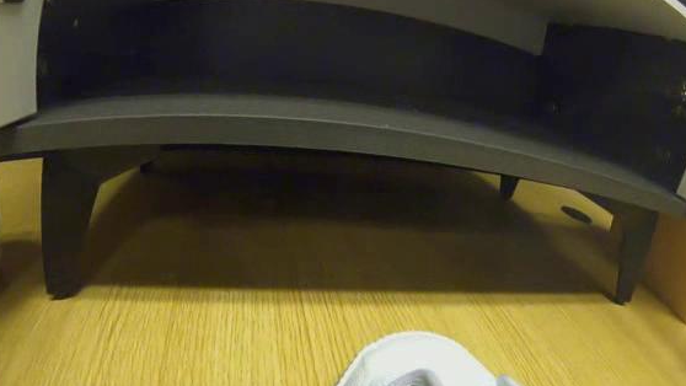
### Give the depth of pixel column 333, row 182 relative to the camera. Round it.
It's roughly 44 cm from the lens.

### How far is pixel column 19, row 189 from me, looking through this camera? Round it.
34 cm.

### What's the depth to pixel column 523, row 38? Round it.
The camera is 44 cm from pixel column 523, row 38.

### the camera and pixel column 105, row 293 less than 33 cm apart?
yes

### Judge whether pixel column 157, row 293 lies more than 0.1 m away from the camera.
yes

